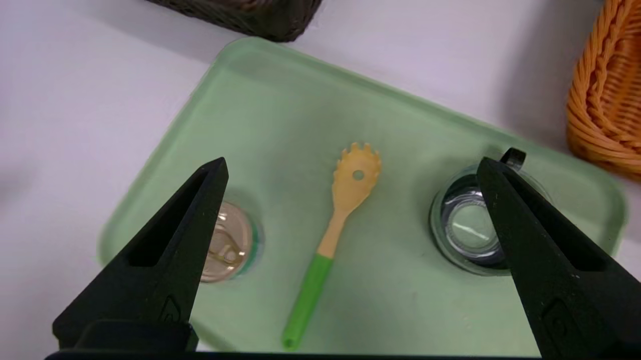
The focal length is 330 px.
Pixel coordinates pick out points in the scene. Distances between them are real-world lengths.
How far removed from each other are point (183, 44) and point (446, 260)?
34.8 cm

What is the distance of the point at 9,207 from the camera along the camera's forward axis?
0.337 m

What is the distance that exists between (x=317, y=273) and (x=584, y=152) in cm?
22.5

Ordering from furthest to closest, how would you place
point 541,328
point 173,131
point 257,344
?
1. point 173,131
2. point 257,344
3. point 541,328

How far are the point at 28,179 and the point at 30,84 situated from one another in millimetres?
122

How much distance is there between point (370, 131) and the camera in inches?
11.61

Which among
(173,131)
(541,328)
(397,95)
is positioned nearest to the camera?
(541,328)

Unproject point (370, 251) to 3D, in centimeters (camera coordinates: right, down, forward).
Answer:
(3.9, 5.7, 26.7)

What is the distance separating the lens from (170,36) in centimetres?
36.6

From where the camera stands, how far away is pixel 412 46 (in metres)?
0.314

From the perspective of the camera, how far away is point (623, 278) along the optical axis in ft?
0.229

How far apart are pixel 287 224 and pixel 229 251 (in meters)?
0.056

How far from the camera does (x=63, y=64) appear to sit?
0.381 metres

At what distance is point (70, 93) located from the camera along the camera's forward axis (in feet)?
1.205

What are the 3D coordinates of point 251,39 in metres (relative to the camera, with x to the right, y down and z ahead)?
(-0.074, -0.147, 0.333)

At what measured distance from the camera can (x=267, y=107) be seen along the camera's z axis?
1.047ft

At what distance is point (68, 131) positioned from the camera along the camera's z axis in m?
0.353

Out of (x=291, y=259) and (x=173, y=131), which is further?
(x=173, y=131)

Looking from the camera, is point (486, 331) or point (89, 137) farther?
point (89, 137)

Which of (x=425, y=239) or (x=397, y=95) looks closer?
(x=425, y=239)

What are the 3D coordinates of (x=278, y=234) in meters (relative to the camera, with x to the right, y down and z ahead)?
(-0.039, 0.046, 0.283)

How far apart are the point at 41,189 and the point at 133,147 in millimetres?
109

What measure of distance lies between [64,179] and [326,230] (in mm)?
286
